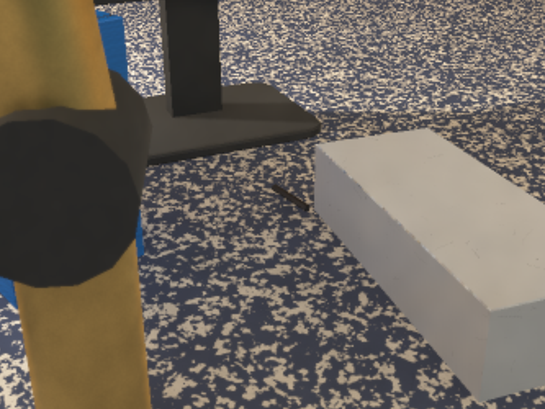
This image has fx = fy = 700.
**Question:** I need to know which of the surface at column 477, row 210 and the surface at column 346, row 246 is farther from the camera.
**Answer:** The surface at column 346, row 246

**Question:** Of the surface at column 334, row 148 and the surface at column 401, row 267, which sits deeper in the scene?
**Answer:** The surface at column 334, row 148

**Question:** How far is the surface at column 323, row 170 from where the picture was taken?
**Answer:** Approximately 53.0 cm

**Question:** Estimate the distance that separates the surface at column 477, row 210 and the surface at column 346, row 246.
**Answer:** Approximately 10.6 cm

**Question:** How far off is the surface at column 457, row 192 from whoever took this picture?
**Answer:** Approximately 46.2 cm

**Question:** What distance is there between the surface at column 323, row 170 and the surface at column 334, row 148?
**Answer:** Approximately 1.9 cm

